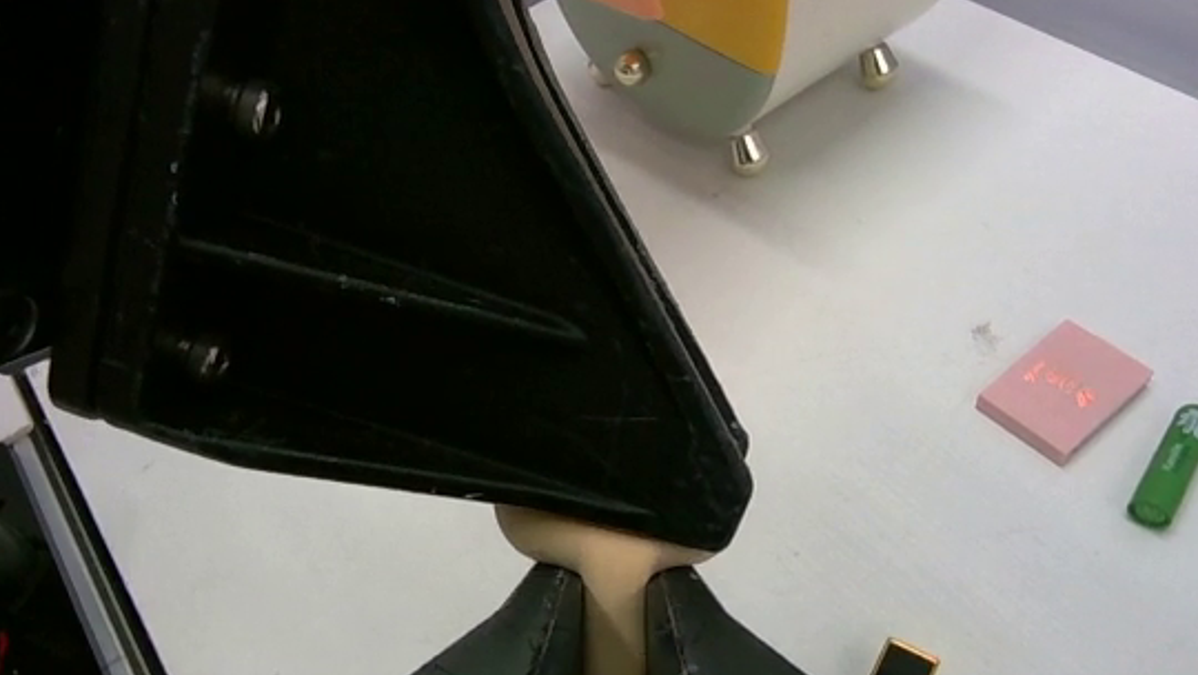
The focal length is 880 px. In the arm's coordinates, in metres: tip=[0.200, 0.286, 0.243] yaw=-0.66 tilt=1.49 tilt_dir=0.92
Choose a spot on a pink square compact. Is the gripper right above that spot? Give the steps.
Pink square compact: pixel (1068, 387)
Where the gripper would land: (614, 561)
Error right in the picture: about 0.200 m
Error up in the picture: about 0.209 m
Picture right, in the arm's axes = (cos(yaw), sin(yaw)) = (cos(-0.66), sin(-0.66)) = (0.790, -0.613)
Picture up, in the arm's axes = (-sin(yaw), cos(yaw)) = (0.613, 0.790)
Move = error right * picture right + error up * picture up = 0.200 * (0.790, -0.613) + 0.209 * (0.613, 0.790) = (0.286, 0.043) m
New position = tip + move = (0.200, 0.286) + (0.286, 0.043) = (0.486, 0.329) m
Length of the move = sqrt(0.286^2 + 0.043^2) = 0.289 m
Lined up (within 0.02 m)? 0.289 >= 0.02, so no
